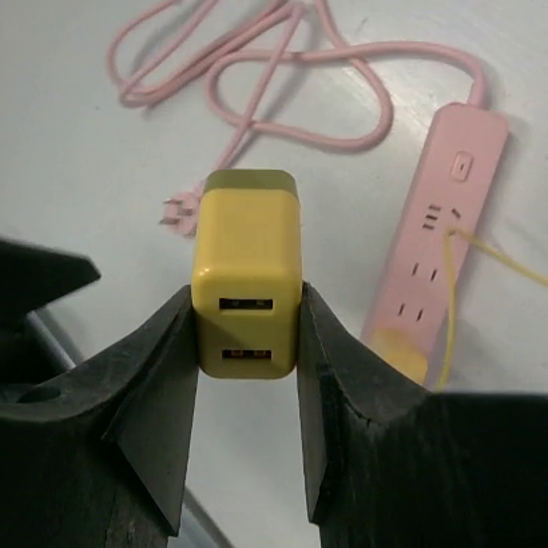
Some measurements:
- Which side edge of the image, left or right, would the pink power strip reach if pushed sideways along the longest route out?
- Left
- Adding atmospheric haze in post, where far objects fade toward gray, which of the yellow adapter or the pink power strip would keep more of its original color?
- The yellow adapter
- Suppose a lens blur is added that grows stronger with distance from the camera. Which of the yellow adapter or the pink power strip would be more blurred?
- The pink power strip
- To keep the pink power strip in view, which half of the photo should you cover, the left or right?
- Left
